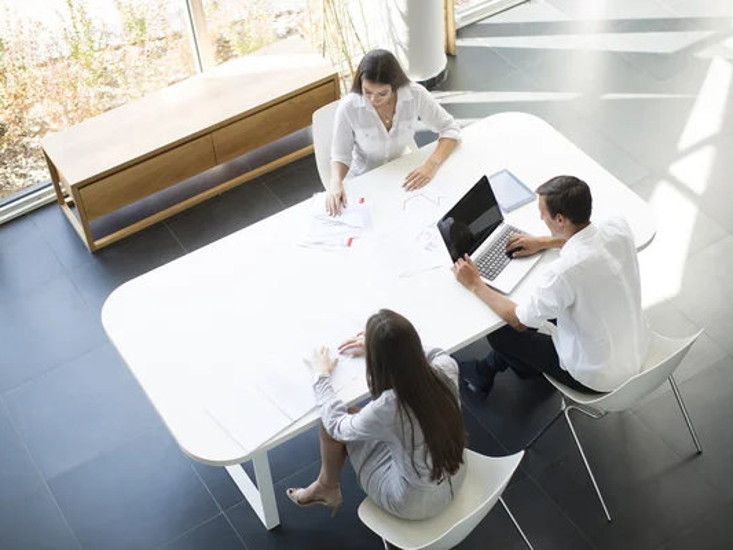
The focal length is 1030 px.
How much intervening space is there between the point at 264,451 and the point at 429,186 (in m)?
1.44

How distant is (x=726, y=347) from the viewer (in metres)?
4.64

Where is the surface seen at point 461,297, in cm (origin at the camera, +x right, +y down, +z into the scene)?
(35, 8, 383)

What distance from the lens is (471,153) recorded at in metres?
4.47

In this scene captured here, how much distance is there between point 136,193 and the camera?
5.27 metres

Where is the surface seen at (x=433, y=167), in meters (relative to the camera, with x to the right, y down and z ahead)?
(0.28, -0.46, 4.36)

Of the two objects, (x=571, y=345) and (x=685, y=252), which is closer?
(x=571, y=345)

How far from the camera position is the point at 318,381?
351 cm

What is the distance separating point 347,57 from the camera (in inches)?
232

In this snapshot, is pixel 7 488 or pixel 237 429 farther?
pixel 7 488

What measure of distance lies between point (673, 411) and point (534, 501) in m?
0.77

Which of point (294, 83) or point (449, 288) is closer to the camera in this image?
point (449, 288)

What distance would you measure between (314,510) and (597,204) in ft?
5.50

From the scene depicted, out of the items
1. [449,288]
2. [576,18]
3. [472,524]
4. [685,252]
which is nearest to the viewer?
[472,524]

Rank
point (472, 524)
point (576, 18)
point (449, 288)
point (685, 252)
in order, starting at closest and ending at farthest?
point (472, 524) < point (449, 288) < point (685, 252) < point (576, 18)

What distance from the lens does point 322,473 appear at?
378 centimetres

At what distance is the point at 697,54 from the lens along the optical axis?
20.5 ft

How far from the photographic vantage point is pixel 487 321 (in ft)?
12.3

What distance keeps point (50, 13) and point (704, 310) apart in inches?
136

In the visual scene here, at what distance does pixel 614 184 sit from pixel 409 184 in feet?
2.76

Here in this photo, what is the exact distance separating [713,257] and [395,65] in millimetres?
1918

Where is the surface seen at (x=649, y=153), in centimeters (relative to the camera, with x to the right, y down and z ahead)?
(154, -66, 563)

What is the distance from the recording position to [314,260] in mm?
4014
